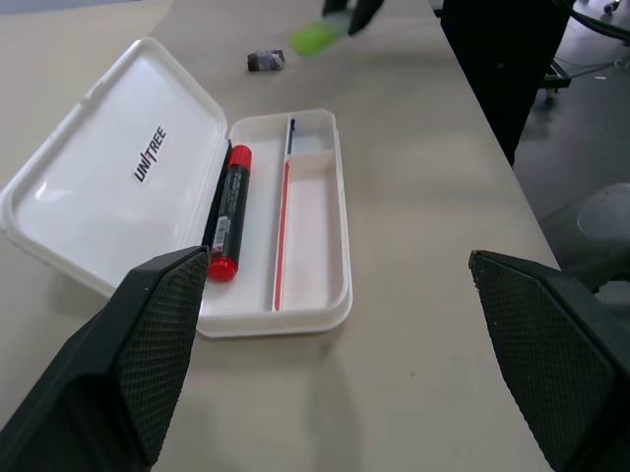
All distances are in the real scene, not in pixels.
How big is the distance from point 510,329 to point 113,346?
78mm

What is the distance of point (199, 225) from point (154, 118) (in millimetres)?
77

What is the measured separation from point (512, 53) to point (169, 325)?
43.13 inches

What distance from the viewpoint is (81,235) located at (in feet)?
0.547

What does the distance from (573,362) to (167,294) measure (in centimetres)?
7.4

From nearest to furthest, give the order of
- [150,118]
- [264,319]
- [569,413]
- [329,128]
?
1. [569,413]
2. [264,319]
3. [150,118]
4. [329,128]

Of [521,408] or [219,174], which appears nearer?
[521,408]

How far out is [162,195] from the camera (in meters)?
0.224

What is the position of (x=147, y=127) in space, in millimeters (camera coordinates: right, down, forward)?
(-100, -68, 234)

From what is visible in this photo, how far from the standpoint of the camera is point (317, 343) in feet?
0.616

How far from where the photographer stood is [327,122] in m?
0.309

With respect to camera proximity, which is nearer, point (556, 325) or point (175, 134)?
point (556, 325)

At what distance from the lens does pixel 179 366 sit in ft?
0.267

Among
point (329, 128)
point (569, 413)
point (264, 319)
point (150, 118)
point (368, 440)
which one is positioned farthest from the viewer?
point (329, 128)

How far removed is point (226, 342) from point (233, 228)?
2.59 inches

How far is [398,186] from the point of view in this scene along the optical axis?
260mm

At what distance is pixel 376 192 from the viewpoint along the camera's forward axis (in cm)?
25.9

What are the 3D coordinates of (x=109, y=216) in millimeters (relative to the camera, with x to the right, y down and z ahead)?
(-97, -11, 185)

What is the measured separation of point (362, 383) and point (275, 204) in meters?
0.136

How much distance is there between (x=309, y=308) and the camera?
0.199 metres

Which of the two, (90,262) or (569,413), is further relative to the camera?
(90,262)

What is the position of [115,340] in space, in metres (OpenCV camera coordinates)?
(-0.031, 0.016, 0.062)

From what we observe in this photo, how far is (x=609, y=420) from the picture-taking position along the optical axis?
59 mm
